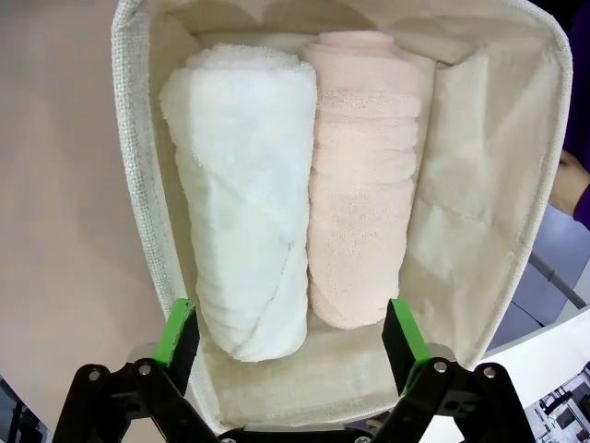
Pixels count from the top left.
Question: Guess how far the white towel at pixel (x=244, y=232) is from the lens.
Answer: around 0.177 meters

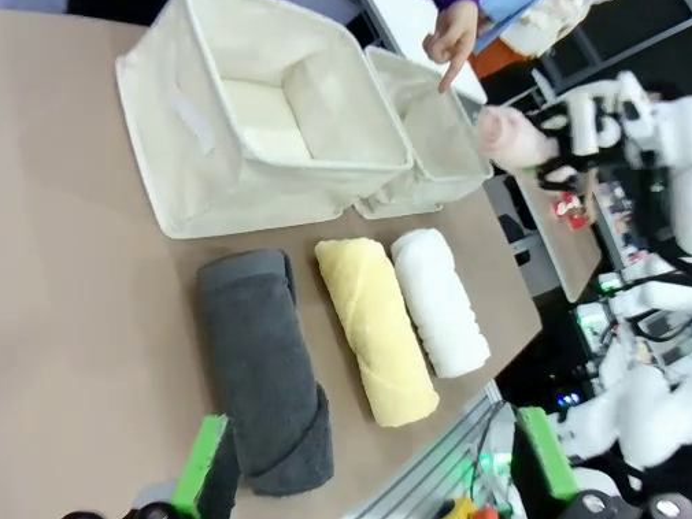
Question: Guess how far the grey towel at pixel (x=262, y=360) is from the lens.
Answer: around 0.388 meters

